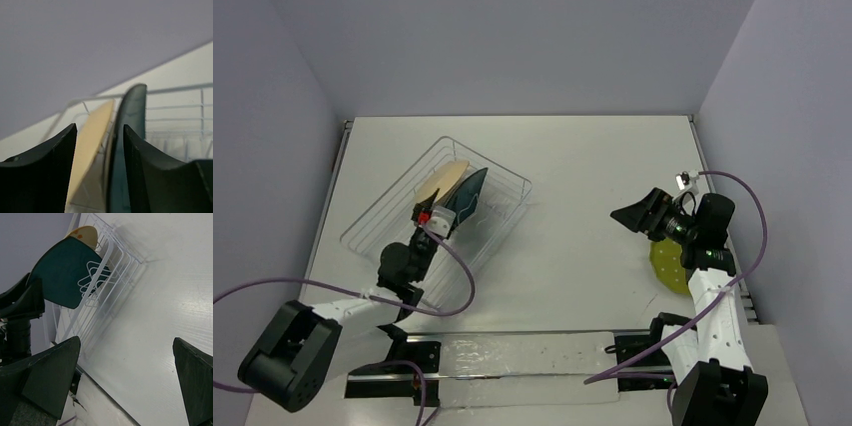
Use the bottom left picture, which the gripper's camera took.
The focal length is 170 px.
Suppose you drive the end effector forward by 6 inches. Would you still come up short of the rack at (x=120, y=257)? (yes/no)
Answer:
yes
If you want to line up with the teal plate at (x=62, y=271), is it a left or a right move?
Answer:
left
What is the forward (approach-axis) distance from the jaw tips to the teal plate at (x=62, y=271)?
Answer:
11.2 inches
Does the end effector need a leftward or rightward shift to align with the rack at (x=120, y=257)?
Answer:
left
